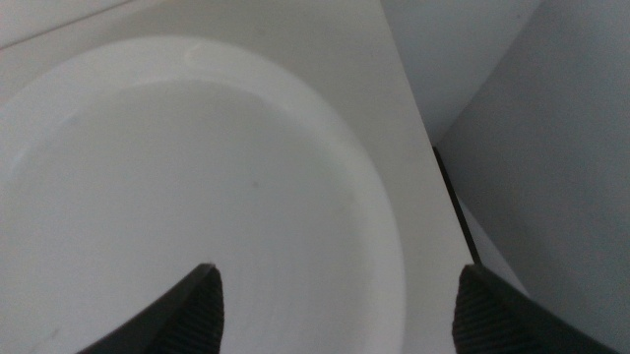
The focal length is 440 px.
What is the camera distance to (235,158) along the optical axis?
0.613ft

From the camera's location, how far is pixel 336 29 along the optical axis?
194 millimetres

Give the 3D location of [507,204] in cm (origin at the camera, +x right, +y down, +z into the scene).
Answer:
(23.6, 2.9, 53.0)

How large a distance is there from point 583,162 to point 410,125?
0.25 metres

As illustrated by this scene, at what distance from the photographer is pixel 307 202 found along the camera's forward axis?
18.1 cm

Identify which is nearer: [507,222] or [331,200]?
[331,200]

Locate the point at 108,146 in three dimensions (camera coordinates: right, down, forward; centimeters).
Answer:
(-8.7, -1.4, 19.4)

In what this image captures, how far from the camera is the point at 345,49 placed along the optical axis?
192mm

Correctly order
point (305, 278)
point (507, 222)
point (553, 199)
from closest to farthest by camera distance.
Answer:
1. point (305, 278)
2. point (553, 199)
3. point (507, 222)

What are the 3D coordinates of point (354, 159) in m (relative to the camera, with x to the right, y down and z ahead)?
(0.019, -0.008, 0.183)

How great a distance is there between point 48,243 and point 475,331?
17.2 cm

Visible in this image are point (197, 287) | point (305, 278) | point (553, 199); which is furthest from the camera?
point (553, 199)

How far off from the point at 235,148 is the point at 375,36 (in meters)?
0.08

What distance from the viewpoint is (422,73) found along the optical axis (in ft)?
1.46

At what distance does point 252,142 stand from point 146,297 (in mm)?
77

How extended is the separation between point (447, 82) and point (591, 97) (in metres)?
0.17

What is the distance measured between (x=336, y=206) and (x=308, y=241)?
18 mm

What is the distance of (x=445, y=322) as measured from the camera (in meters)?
0.17

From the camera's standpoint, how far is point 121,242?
0.610 ft

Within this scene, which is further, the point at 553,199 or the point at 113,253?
the point at 553,199

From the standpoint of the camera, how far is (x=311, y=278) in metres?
0.18

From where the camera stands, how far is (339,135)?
0.18m
